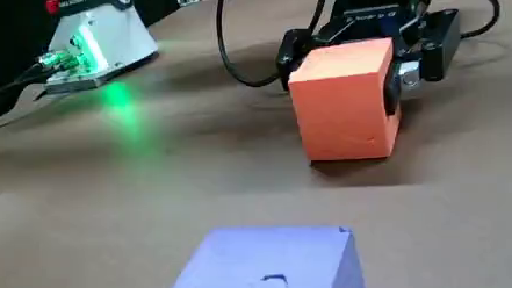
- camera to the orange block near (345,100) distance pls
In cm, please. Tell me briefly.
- The orange block near (345,100) sits 29.3 cm from the camera.
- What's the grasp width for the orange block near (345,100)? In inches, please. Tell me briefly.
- In reality, the orange block near (345,100) is 2.7 in wide.
